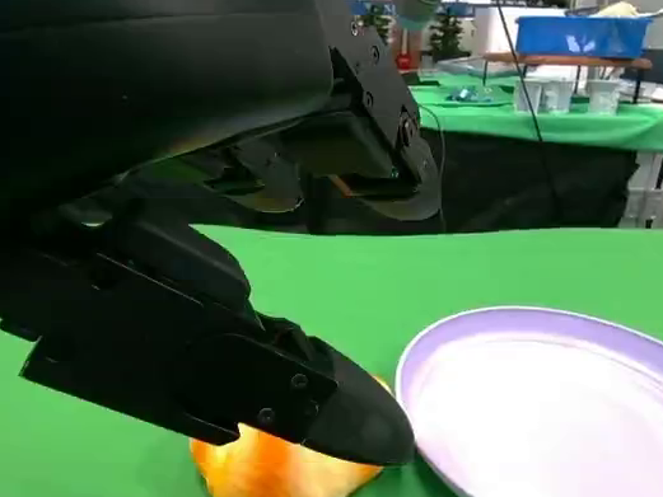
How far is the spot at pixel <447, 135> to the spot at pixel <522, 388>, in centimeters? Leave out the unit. 65.1
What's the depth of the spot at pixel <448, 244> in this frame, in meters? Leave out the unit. 0.546
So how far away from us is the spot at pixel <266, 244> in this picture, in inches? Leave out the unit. 21.5
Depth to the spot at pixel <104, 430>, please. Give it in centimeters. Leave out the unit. 28.6
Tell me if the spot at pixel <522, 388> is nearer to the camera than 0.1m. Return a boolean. False
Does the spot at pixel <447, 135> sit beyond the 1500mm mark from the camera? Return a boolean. False
